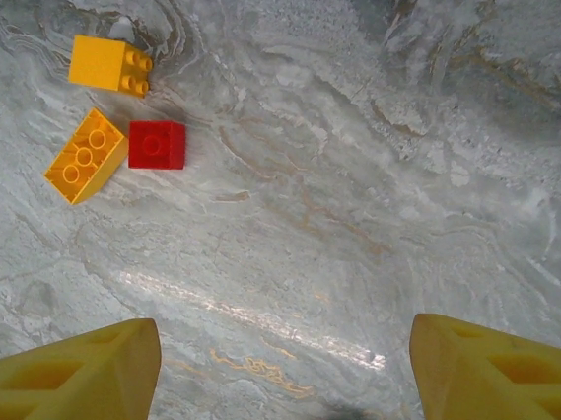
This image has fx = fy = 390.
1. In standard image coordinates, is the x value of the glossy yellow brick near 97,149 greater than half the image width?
no
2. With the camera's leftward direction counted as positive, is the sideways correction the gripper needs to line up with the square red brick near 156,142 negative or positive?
positive
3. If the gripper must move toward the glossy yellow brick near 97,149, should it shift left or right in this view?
left
